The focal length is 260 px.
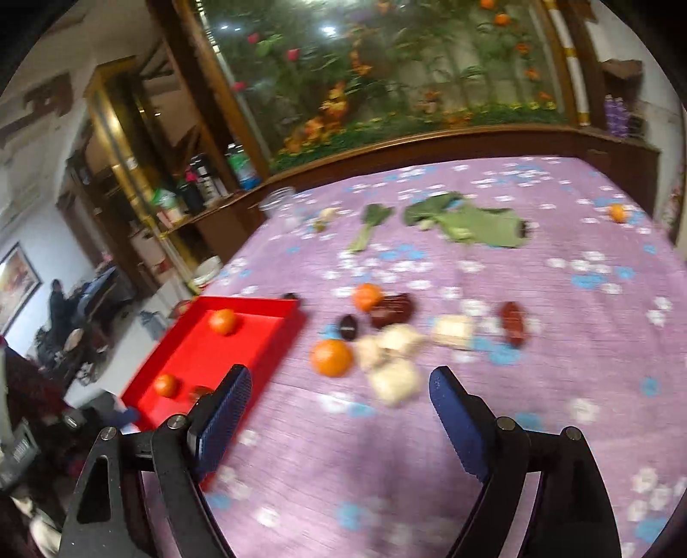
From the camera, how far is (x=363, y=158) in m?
1.208

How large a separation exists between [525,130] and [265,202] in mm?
1228

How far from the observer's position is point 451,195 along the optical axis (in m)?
0.401

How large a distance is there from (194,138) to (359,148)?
1374mm

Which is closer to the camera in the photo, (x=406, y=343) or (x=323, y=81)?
(x=406, y=343)

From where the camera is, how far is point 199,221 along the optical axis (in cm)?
157.7

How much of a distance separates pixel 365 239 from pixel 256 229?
1.346 metres

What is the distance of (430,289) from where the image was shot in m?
0.281

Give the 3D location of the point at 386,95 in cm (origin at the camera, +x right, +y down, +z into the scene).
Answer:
(23.3, -100.1, 102.3)

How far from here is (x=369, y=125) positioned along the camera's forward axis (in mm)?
1165

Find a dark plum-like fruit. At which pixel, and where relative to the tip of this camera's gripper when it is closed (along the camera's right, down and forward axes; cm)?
[349, 327], offset (0.9, -0.5, 13.4)

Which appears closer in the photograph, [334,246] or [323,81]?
[334,246]

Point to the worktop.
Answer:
(558, 386)

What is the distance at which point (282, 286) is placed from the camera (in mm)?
403

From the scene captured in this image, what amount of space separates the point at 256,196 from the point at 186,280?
118.7 cm

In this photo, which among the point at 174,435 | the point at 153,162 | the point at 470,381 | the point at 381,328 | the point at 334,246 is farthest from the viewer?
the point at 153,162

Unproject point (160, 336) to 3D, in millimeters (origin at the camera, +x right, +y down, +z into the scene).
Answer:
(-1540, 344, 1869)

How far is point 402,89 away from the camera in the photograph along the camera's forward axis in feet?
3.204

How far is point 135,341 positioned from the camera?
2.252 meters

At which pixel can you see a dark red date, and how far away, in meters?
(393,310), 0.250 meters
